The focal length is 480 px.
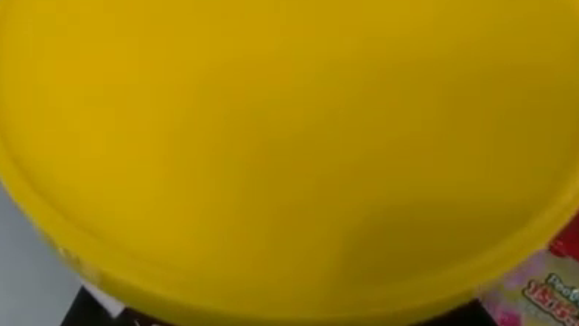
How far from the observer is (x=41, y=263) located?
1.201m

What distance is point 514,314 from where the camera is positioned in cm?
60.6

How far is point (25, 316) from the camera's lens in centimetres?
113.4

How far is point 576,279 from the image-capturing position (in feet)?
1.778
